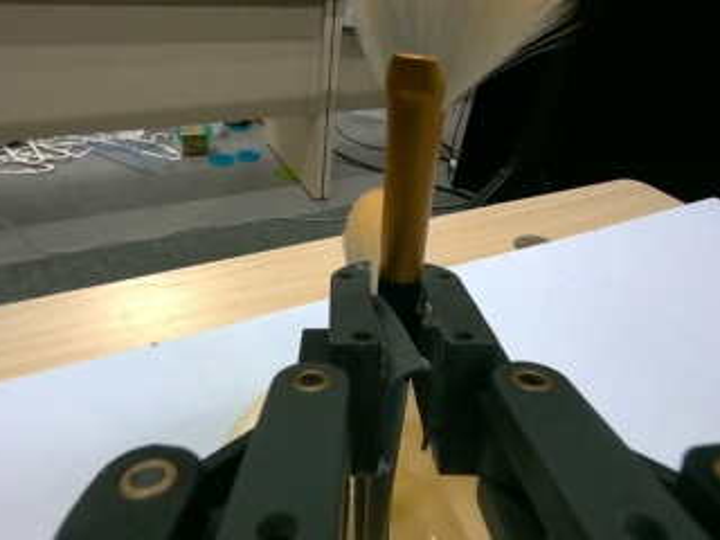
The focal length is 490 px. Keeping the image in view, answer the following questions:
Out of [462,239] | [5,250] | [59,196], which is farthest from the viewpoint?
[59,196]

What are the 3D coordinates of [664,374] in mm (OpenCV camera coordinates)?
(162, 56, 261)

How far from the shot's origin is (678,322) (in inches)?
11.11

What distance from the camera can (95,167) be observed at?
1.40m

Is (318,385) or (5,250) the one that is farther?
(5,250)

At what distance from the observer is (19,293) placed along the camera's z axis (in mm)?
1199

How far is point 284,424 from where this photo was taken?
2.48 inches

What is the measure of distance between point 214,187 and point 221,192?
0.02m

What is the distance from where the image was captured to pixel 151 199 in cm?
138.3

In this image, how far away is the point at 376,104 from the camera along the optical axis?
1.60 meters

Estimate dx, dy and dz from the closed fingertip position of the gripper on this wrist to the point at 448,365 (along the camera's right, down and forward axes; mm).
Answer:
(7, 8, -34)

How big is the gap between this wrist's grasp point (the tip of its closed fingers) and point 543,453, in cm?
6.0

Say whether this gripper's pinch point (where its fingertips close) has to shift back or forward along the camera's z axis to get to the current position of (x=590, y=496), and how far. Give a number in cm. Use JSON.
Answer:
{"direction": "back", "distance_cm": 6.3}

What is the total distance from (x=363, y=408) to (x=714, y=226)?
0.35 m

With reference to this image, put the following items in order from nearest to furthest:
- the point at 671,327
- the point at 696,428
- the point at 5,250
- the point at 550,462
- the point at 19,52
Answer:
the point at 550,462 → the point at 696,428 → the point at 671,327 → the point at 19,52 → the point at 5,250

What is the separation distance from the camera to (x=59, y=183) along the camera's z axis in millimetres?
1325

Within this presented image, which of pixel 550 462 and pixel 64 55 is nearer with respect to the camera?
pixel 550 462

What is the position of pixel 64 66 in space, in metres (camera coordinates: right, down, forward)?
(-0.654, -0.450, 1.060)

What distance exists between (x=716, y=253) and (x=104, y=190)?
142.4 cm

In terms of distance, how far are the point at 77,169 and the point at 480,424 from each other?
1566mm

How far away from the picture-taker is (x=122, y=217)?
1.33 m

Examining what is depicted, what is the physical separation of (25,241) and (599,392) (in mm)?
1349

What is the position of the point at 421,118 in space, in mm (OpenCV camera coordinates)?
(11, -27, 86)

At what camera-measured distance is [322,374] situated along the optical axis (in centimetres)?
7.4

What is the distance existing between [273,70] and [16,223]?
2.491 feet

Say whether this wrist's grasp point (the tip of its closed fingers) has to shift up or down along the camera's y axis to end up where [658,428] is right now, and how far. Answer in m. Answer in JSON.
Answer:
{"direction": "down", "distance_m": 0.070}

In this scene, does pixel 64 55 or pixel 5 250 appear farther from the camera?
pixel 5 250
